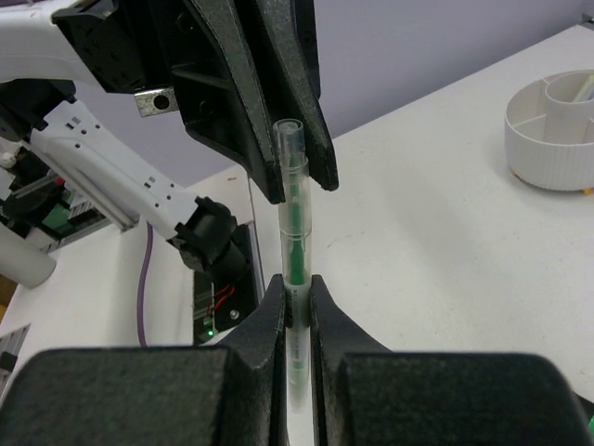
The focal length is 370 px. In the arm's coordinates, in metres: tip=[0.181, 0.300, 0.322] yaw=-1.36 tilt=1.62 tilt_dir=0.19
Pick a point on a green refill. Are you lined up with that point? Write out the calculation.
Green refill: at (295, 232)
Spot straight below the gripper: (419, 443)
Gap right in the picture ≈ 0.013 m (measured parallel to the ground, though from here the point appears left of the landing spot)
Gap up in the picture ≈ -0.014 m (measured parallel to the ground, though from here the point appears above the landing spot)
Picture right, in the arm's axes = (cos(yaw), sin(yaw)) = (cos(-1.36), sin(-1.36)) = (0.209, -0.978)
Picture up, in the arm's axes = (-sin(yaw), cos(yaw)) = (0.978, 0.209)
Move = gap right × picture right + gap up × picture up = 0.013 × (0.209, -0.978) + (-0.014) × (0.978, 0.209) = (-0.011, -0.016) m
Goal = tip + move = (0.181, 0.300) + (-0.011, -0.016) = (0.170, 0.284) m
Distance to move = √((-0.011)² + (-0.016)²) = 0.019 m
Lined up (within 0.02 m)? 0.019 < 0.02, so yes
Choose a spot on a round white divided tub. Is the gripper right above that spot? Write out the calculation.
Round white divided tub: at (548, 153)
Spot straight below the gripper: (419, 443)
Gap right in the picture ≈ 0.218 m
Gap up in the picture ≈ 0.265 m
Picture right, in the arm's axes = (cos(yaw), sin(yaw)) = (cos(-1.36), sin(-1.36)) = (0.209, -0.978)
Picture up, in the arm's axes = (-sin(yaw), cos(yaw)) = (0.978, 0.209)
Move = gap right × picture right + gap up × picture up = 0.218 × (0.209, -0.978) + 0.265 × (0.978, 0.209) = (0.305, -0.158) m
Goal = tip + move = (0.181, 0.300) + (0.305, -0.158) = (0.486, 0.142) m
Distance to move = √(0.305² + (-0.158)²) = 0.343 m
Lined up (within 0.02 m)? 0.343 ≥ 0.02, so no
